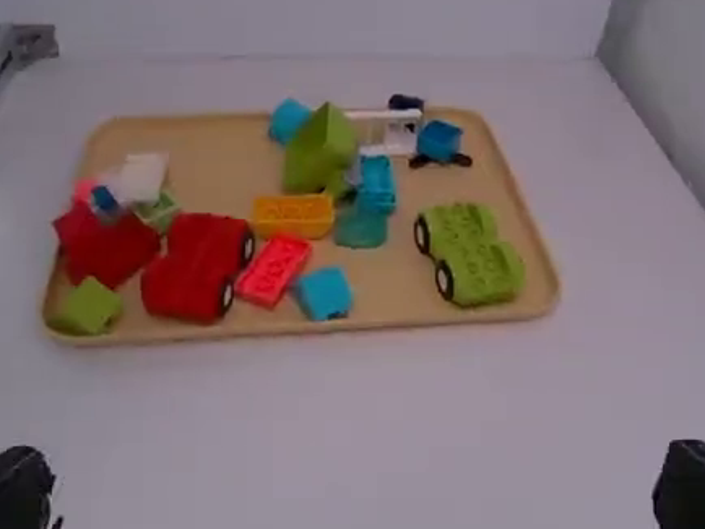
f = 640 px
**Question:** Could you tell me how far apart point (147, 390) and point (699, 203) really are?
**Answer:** Around 49.9 cm

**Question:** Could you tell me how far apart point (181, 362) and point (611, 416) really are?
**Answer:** Around 28.7 cm

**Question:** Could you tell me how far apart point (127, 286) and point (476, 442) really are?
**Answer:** Around 27.1 cm

